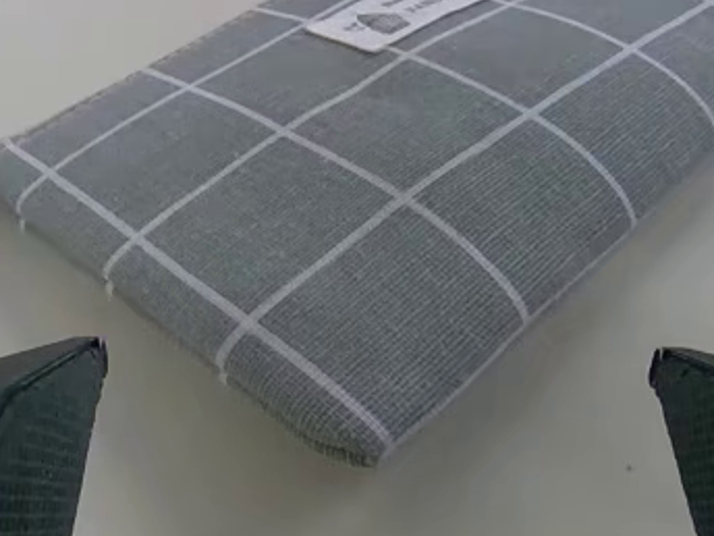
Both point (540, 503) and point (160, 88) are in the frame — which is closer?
point (540, 503)

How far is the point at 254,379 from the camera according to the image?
0.418 feet

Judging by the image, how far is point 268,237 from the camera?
0.15 meters

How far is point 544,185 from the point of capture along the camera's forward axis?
0.16 m

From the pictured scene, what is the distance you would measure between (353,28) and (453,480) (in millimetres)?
120

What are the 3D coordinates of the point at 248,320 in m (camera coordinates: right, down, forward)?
(-0.018, 0.009, 0.134)

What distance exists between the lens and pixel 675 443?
9.9cm

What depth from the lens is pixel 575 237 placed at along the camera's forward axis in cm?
15.6

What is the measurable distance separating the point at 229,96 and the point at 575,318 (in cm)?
8.9

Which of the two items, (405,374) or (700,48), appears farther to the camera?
(700,48)

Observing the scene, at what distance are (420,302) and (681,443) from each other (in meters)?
0.05

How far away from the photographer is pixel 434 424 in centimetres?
14.2

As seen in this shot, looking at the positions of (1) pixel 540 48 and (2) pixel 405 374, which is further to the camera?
(1) pixel 540 48

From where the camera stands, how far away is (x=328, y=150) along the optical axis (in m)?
0.17

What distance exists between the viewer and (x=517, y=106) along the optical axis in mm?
175

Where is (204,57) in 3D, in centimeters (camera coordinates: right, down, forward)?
(-3.7, -5.1, 20.1)

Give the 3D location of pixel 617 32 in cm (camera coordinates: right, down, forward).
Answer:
(6.2, -5.6, 20.0)

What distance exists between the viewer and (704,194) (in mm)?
184

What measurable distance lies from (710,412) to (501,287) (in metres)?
0.06

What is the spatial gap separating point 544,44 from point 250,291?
0.10 metres

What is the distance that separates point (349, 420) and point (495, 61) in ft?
0.34
